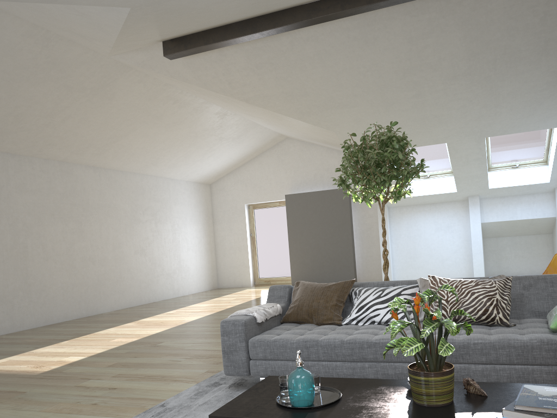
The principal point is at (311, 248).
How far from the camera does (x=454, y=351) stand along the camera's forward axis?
111 inches

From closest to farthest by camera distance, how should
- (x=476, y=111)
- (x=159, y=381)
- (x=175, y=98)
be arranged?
1. (x=159, y=381)
2. (x=476, y=111)
3. (x=175, y=98)

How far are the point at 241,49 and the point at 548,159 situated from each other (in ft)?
19.3

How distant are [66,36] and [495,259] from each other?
8785 mm

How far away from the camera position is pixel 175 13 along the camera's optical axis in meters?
4.07

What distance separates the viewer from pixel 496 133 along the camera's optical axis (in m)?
7.53

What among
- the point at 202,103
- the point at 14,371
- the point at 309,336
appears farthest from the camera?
the point at 202,103

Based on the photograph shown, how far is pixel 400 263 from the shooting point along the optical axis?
406 inches

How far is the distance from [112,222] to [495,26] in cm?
746

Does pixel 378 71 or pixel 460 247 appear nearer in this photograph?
pixel 378 71

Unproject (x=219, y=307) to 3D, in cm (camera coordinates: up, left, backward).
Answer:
(-104, 166, -866)

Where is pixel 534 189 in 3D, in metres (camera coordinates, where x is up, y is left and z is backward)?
(1.14, -4.24, -9.18)

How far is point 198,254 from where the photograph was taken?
12147 millimetres

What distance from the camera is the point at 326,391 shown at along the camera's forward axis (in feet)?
7.46

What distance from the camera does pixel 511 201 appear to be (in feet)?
31.2

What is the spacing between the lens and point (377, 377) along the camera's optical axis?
9.88 ft

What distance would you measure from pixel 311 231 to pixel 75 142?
214 inches

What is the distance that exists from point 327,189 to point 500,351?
364 inches

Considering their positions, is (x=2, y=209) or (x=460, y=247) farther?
(x=460, y=247)

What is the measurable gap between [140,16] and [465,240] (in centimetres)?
768

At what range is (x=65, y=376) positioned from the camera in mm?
4321

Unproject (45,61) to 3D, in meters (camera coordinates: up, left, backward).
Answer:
(2.32, 3.30, -5.99)

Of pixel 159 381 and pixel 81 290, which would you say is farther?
pixel 81 290
